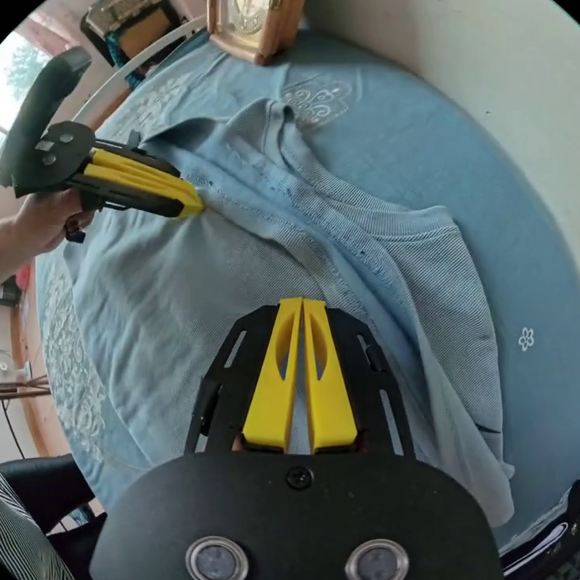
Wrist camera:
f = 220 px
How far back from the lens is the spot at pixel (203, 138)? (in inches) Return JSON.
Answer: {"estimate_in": 14.2}
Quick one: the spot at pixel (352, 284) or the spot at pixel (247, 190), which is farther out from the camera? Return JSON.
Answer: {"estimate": "spot at pixel (247, 190)"}
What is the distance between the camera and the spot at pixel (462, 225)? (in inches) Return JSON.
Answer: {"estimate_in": 10.3}
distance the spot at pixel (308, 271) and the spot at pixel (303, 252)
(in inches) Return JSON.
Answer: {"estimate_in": 1.0}
